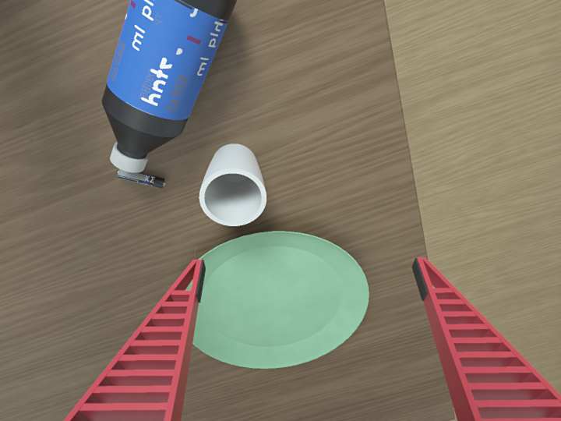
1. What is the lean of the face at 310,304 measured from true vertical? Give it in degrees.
Roughly 90 deg.
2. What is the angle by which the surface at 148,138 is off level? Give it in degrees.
Roughly 38 deg.
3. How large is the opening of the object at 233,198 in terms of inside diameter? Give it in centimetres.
Roughly 5 centimetres.
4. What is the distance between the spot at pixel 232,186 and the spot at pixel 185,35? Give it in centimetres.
Roughly 16 centimetres.
